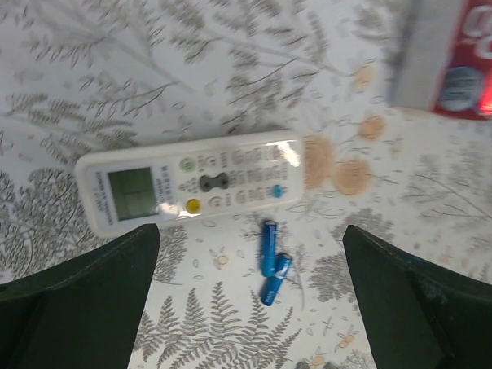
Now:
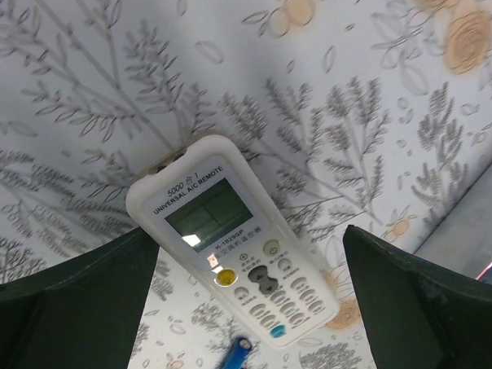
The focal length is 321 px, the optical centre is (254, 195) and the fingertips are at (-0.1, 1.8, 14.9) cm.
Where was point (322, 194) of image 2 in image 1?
[277, 61]
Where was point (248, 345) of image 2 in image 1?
[273, 223]
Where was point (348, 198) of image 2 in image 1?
[300, 59]
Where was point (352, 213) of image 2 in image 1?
[310, 73]
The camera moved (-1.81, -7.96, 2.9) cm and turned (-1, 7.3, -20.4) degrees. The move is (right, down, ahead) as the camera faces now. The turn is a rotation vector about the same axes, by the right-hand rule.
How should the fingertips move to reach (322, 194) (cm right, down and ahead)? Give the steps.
Same point in image 1: (277, 61)
Lens distortion: small
Corrected for the turn = (277, 61) rotated by (1, -7.3, 20.4) degrees = (283, 65)
Parallax in y = 65 − 194 = -129 px
Pixels from centre = 65 − 195 = -130 px
Depth = (focal length × move down − pixels from centre × move ahead) ÷ parallax = (321 × (-7.96) − (-130) × 2.9) ÷ (-129) = (-2555.16 − (-377)) ÷ (-129) = -2178.16 ÷ (-129) = 16.9 cm
Right of the camera = (x − centre x) × depth ÷ focal length = (322 − 254) × 16.9 ÷ 321 = 3.6 cm
Down from the camera = (y − centre y) × depth ÷ focal length = (194 − 195) × 16.9 ÷ 321 = -0.1 cm
From the fingertips = (right, down, depth) − fingertips = (3.6, -0.1, 16.9) − (-0.1, 1.8, 14.9) = (3.7, -1.9, 2.0) cm
Between the fingers? no
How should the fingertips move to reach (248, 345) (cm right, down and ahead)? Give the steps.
Same point in image 1: (273, 223)
Lens distortion: small
Corrected for the turn = (273, 223) rotated by (1, -7.3, 20.4) degrees = (223, 215)
Parallax in y = 215 − 345 = -130 px
Pixels from centre = 215 − 195 = 20 px
Depth = (focal length × move down − pixels from centre × move ahead) ÷ parallax = (321 × (-7.96) − 20 × 2.9) ÷ (-130) = (-2555.16 − 58) ÷ (-130) = -2613.16 ÷ (-130) = 20.1 cm
Right of the camera ≈ -0.4 cm
Down from the camera ≈ 9.6 cm
From the fingertips = (right, down, depth) − fingertips = (-0.4, 9.6, 20.1) − (-0.1, 1.8, 14.9) = (-0.3, 7.8, 5.2) cm
Between the fingers? no
